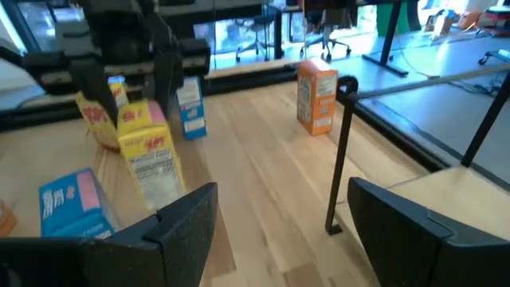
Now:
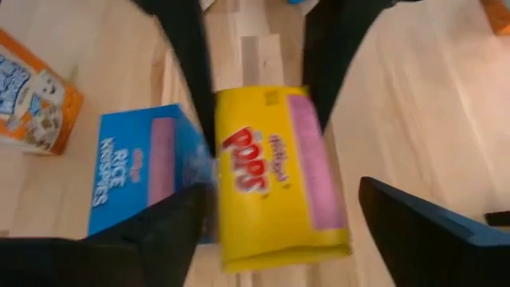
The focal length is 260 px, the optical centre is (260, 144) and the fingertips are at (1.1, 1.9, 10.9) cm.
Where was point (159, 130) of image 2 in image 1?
[82, 177]
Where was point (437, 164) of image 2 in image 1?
[290, 207]
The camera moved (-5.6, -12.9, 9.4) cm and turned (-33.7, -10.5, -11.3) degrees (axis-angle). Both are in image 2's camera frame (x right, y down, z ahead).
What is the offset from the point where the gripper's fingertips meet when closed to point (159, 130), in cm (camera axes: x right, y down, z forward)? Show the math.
In image 1: (82, 177)
Lens distortion: small
With the camera's turn undone = (82, 177) rotated by (33.7, 10.5, 11.3) degrees = (139, -14)
Shift in y = -14 - 130 = -144 px
Pixels from centre = -14 - 144 = -158 px
Depth = (focal length × move down - pixels from centre × move ahead) / shift = (260 × (-12.9) - (-158) × 9.4) / (-144) = (-3354 - (-1485.2)) / (-144) = -1868.8 / (-144) = 13.0 cm
Right of the camera = (x - centre x) × depth / focal length = (159 - 260) × 13.0 / 260 = -5.0 cm
Down from the camera = (y - centre y) × depth / focal length = (130 - 144) × 13.0 / 260 = -0.7 cm
Offset = (right, down, depth) - fingertips = (-5.0, -0.7, 13.0) - (1.1, 1.9, 10.9) = (-6.1, -2.6, 2.1) cm
Between the fingers? no
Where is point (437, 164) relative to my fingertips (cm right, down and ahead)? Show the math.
In image 1: (290, 207)
Lens distortion: small
With the camera's turn undone = (290, 207) rotated by (33.7, 10.5, 11.3) degrees = (345, 59)
Shift in y = 59 - 164 = -105 px
Pixels from centre = 59 - 144 = -85 px
Depth = (focal length × move down - pixels from centre × move ahead) / shift = (260 × (-12.9) - (-85) × 9.4) / (-105) = (-3354 - (-799)) / (-105) = -2555 / (-105) = 24.3 cm
Right of the camera ≈ 16.7 cm
Down from the camera ≈ 1.9 cm
Offset = (right, down, depth) - fingertips = (16.7, 1.9, 24.3) - (1.1, 1.9, 10.9) = (15.6, 0.0, 13.4) cm
Between the fingers? no
